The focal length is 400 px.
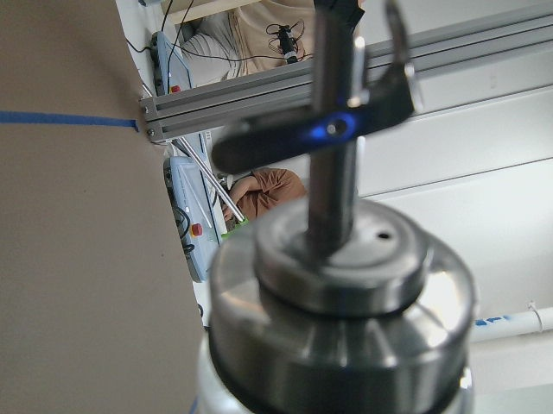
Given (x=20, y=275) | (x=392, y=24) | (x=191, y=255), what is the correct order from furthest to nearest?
(x=191, y=255) → (x=20, y=275) → (x=392, y=24)

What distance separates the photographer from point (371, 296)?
0.397ft

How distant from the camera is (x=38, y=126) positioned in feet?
1.161

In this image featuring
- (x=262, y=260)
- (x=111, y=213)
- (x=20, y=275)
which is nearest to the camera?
(x=262, y=260)

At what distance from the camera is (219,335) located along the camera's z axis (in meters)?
0.135

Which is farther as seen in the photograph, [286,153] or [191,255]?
[191,255]

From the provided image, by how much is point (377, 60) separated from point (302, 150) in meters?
0.462

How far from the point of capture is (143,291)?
1.582 ft

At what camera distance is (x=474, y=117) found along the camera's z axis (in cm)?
231.3

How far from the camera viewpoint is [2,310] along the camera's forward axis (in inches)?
10.91

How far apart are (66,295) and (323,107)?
1.034 ft

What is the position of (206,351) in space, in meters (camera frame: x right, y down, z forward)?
(-0.026, 0.053, 0.146)

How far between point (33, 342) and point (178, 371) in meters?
0.266

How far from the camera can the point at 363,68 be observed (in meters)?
0.124

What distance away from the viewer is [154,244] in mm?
535

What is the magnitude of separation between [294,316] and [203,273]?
2.697ft

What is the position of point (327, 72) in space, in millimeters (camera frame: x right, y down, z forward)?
(15, -41, 123)

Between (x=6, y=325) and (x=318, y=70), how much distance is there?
0.283 meters

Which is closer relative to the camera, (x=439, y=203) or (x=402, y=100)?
(x=402, y=100)

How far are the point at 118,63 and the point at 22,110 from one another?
23.2 centimetres

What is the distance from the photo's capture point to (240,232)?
0.535 feet

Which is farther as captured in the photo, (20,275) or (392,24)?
(20,275)

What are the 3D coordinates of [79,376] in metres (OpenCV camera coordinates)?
(-0.169, 0.147, 0.342)
